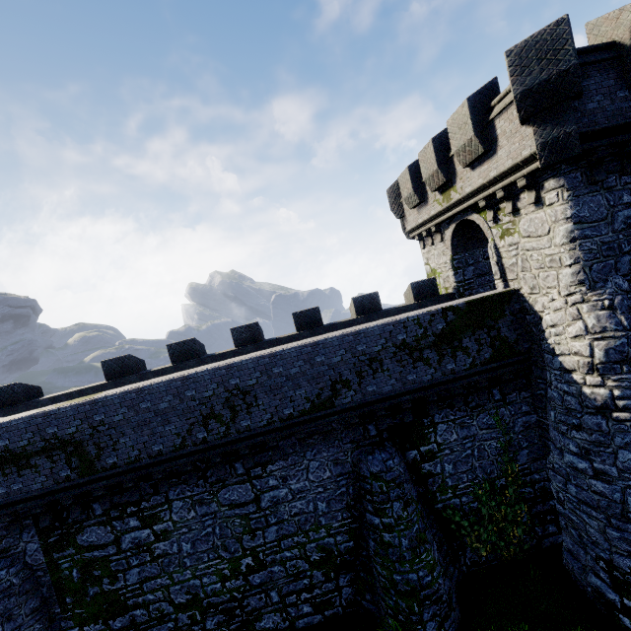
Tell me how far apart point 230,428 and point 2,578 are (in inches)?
344

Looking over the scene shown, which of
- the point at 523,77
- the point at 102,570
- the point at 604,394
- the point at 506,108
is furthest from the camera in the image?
the point at 102,570

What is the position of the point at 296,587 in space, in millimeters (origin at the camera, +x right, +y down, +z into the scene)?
(-710, 10029, 11648)

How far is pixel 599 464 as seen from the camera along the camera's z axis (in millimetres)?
9195

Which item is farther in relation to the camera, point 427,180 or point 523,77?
point 427,180

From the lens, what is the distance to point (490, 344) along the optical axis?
11484 mm

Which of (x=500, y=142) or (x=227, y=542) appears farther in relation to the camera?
(x=227, y=542)

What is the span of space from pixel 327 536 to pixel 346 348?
7111 millimetres

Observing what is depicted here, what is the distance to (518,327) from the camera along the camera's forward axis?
455 inches

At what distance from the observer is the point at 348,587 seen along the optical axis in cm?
1182

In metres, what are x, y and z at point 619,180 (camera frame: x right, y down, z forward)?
(8.59, -3.80, 8.91)

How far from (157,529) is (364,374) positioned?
9155 millimetres

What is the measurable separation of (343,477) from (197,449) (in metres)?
5.33

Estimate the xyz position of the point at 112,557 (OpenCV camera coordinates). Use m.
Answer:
(-7.09, 8.47, 11.04)

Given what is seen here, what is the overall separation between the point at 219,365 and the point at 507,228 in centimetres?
1123

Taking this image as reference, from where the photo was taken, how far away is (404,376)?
11242 mm

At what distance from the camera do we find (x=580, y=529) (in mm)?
10414

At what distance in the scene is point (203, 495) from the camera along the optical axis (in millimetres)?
11250

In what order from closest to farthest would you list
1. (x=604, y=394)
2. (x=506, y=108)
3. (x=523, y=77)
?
1. (x=523, y=77)
2. (x=604, y=394)
3. (x=506, y=108)

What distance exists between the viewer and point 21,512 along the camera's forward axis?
423 inches

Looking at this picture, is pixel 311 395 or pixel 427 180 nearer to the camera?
pixel 311 395

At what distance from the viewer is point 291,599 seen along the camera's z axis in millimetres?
11648

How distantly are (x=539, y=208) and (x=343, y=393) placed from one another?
28.2 feet
